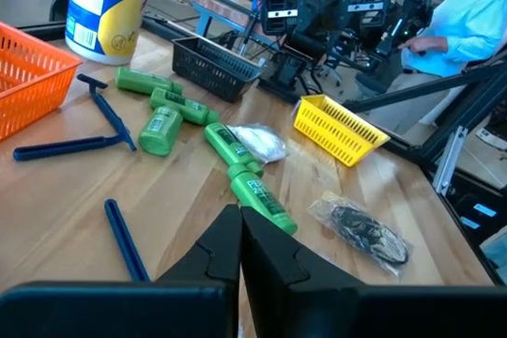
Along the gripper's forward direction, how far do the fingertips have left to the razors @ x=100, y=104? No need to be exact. 29cm
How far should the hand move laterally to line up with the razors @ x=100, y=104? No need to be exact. left: 15cm
